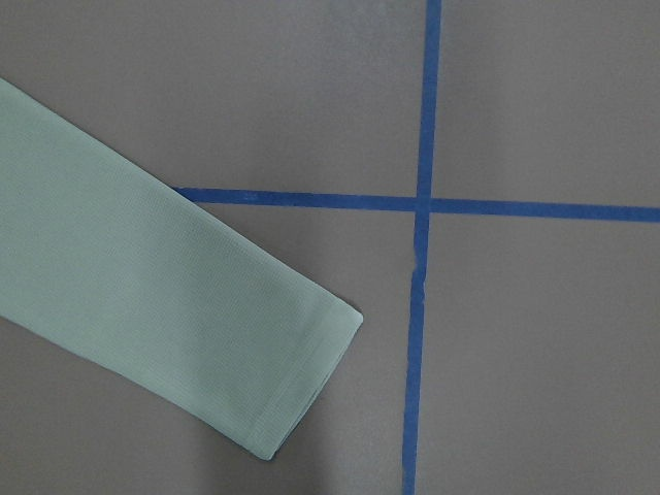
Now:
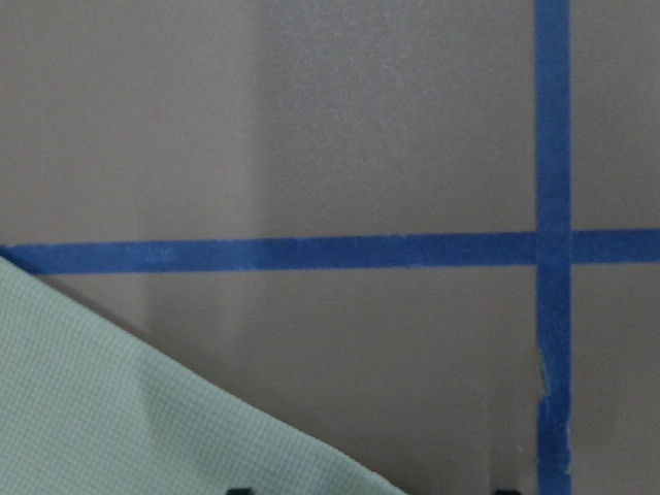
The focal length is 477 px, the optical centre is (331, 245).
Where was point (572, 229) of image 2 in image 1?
[431, 197]
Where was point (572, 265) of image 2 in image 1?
[430, 213]
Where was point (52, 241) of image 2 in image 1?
[200, 187]
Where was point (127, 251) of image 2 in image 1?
[235, 193]
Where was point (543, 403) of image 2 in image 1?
[414, 272]
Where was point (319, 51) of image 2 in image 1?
[328, 111]
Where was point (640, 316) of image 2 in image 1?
[458, 236]
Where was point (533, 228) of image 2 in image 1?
[415, 195]
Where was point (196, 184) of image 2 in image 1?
[269, 165]
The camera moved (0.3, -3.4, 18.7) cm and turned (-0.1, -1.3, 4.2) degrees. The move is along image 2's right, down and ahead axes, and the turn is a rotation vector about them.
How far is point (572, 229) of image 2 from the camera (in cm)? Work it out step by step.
Same point in image 1: (431, 197)
Lens distortion: small
Corrected for the turn = (431, 197) rotated by (0.1, 1.3, -4.2) degrees = (439, 188)
Parallax in x = 439 - 572 = -133 px
Pixels from centre = 439 - 331 = 108 px
Depth = (focal length * move right - pixels from centre * move ahead) / parallax = (477 * 0.3 - 108 * 18.7) / (-133) = (143.1 - 2019.6) / (-133) = -1876.5 / (-133) = 14.1 cm
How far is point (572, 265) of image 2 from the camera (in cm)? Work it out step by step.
Same point in image 1: (430, 213)
Lens distortion: small
Corrected for the turn = (430, 213) rotated by (0.1, 1.3, -4.2) degrees = (439, 204)
Parallax in x = 439 - 572 = -133 px
Pixels from centre = 439 - 331 = 108 px
Depth = (focal length * move right - pixels from centre * move ahead) / parallax = (477 * 0.3 - 108 * 18.7) / (-133) = (143.1 - 2019.6) / (-133) = -1876.5 / (-133) = 14.1 cm
